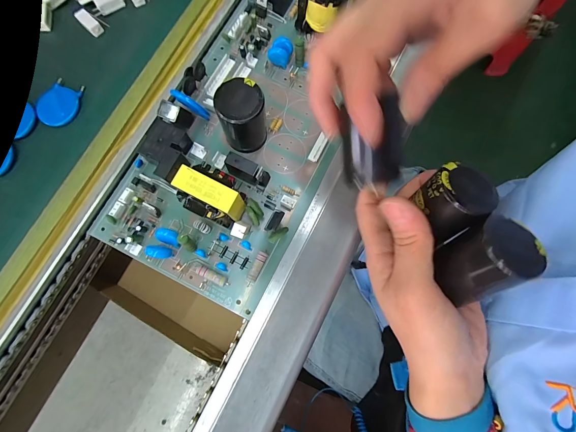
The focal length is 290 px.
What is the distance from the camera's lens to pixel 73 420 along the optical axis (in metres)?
0.294

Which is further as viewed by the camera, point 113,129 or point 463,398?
point 113,129

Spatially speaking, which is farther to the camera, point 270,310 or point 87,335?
point 87,335

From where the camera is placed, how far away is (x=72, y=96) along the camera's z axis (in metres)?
0.237

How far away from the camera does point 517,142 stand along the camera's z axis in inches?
44.75

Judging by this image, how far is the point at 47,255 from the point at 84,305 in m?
0.132

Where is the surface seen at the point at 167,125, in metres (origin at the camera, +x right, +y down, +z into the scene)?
(-0.094, -0.070, 0.225)

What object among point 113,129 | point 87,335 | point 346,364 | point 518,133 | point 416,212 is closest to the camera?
point 416,212

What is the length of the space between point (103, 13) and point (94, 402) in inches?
14.64

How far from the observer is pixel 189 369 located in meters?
0.306

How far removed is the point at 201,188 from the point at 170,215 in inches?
2.37

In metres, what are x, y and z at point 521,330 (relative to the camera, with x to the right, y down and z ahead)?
(0.139, 0.068, 0.172)

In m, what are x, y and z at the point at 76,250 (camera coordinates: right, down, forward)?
(-0.165, 0.027, 0.227)

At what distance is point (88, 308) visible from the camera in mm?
318

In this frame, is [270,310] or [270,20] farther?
[270,20]

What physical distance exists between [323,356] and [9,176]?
355mm

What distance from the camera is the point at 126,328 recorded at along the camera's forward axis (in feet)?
1.014

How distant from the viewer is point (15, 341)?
21.4 cm

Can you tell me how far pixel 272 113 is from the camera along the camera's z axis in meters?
0.252

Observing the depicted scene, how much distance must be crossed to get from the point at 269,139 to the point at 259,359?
17.0 cm

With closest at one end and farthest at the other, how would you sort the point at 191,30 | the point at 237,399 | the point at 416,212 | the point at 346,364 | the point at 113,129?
the point at 416,212 → the point at 237,399 → the point at 113,129 → the point at 191,30 → the point at 346,364

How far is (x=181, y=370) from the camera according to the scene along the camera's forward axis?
30.6 cm

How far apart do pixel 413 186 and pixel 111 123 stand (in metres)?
0.234
